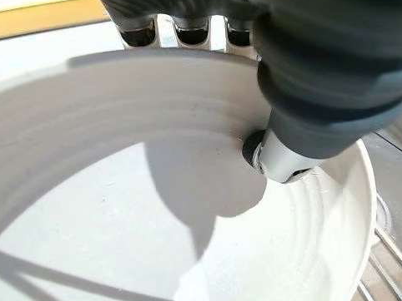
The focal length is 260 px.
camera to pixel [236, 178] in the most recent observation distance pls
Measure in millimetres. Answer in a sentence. It's roughly 119 millimeters from the lens.
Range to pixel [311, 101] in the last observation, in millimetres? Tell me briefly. 52 millimeters, roughly.
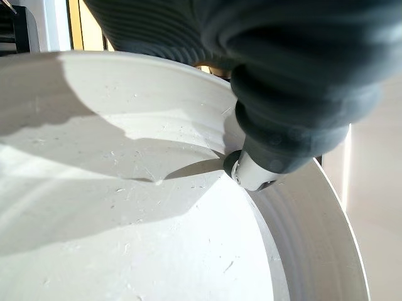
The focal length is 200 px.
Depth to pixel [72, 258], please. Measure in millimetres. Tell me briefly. About 82 millimeters.
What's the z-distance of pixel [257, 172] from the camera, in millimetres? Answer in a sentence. The camera is 78 millimeters from pixel [257, 172].
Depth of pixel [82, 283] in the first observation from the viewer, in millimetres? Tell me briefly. Maybe 100 millimeters.
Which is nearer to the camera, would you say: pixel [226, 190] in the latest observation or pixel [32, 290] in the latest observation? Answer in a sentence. I'd say pixel [32, 290] in the latest observation.
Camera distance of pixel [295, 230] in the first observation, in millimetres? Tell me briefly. Roughly 120 millimeters.
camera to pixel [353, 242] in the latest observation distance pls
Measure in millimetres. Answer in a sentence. It's about 103 millimeters away.
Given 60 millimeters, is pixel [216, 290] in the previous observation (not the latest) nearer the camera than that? No
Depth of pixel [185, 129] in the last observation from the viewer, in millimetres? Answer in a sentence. It's about 102 millimeters away.
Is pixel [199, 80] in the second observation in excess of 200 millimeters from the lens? No
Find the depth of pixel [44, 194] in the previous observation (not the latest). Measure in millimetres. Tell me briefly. Close to 100 millimeters.
